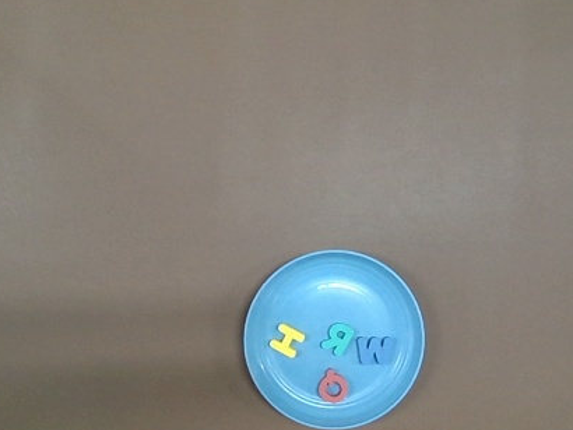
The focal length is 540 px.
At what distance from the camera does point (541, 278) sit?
0.598 meters

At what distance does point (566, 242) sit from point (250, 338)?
0.375m

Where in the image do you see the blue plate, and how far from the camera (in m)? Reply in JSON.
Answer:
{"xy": [387, 303], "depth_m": 0.595}

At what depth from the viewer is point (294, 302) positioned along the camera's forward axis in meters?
0.602

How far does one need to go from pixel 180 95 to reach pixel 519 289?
44.1cm

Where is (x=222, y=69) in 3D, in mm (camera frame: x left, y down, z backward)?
(70, -162, -621)

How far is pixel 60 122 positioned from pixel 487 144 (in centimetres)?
47.9

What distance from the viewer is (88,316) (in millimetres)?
613

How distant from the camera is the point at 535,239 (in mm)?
601

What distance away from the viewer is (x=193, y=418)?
604 mm

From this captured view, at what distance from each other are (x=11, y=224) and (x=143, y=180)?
0.154 m

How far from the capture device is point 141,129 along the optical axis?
62.1 centimetres

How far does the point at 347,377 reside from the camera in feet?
1.950

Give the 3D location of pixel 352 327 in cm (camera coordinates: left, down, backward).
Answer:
(-7.5, 12.7, -59.8)

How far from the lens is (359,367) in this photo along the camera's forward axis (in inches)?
23.40
